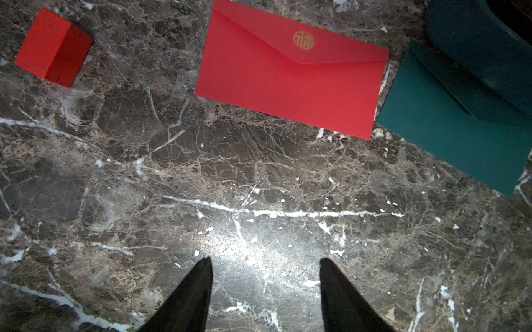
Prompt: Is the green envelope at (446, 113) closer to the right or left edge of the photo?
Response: Right

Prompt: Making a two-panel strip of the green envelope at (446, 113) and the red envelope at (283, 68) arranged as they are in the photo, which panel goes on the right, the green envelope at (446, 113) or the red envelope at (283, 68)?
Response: The green envelope

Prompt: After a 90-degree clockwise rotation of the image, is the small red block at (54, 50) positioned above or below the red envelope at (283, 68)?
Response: Above

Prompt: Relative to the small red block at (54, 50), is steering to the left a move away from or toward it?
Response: Toward

